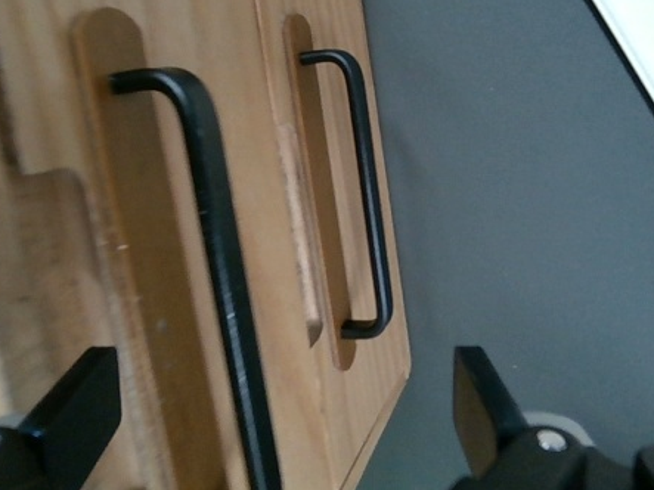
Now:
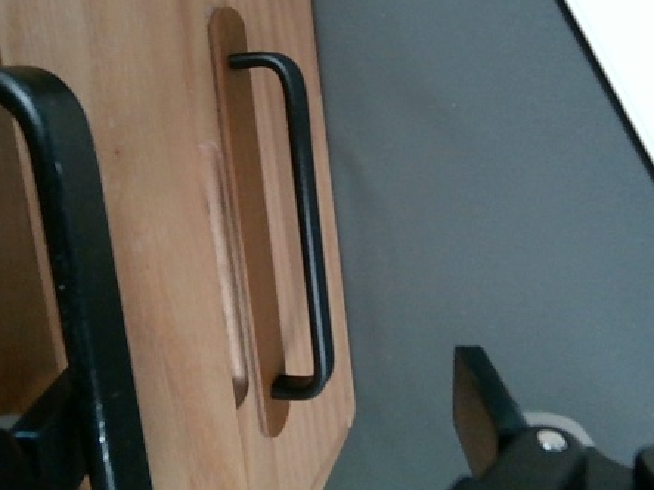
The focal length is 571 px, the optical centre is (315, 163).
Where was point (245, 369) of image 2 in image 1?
[319, 312]
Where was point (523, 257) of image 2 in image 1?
[558, 222]
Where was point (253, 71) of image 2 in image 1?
[318, 66]
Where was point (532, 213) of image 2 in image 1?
[564, 182]
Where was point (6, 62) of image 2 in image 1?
[153, 68]
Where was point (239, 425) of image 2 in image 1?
[315, 358]
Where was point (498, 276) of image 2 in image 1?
[536, 240]
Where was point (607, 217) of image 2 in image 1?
[633, 183]
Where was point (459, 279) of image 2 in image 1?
[501, 244]
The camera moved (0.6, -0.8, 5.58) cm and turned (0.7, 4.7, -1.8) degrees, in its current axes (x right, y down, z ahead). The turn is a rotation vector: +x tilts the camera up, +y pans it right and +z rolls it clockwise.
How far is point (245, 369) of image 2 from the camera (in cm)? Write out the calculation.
Same point in image 1: (319, 312)
Lens distortion: small
With the camera's turn undone = (319, 312) rotated by (-0.7, -4.7, 1.8) degrees = (267, 319)
Shift in y = 319 - 369 = -50 px
Pixels from centre = 319 - 163 = 156 px
Depth = (focal length * move down - pixels from centre * move ahead) / shift = (571 * (-0.8) - 156 * 5.58) / (-50) = (-456.8 - 870.48) / (-50) = -1327.28 / (-50) = 26.5 cm
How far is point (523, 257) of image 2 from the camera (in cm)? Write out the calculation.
Same point in image 1: (558, 222)
Lens distortion: small
With the camera's turn undone = (558, 222) rotated by (-0.7, -4.7, 1.8) degrees = (503, 234)
Shift in y = 234 - 257 = -23 px
Pixels from centre = 234 - 163 = 71 px
Depth = (focal length * move down - pixels from centre * move ahead) / shift = (571 * (-0.8) - 71 * 5.58) / (-23) = (-456.8 - 396.18) / (-23) = -852.98 / (-23) = 37.1 cm
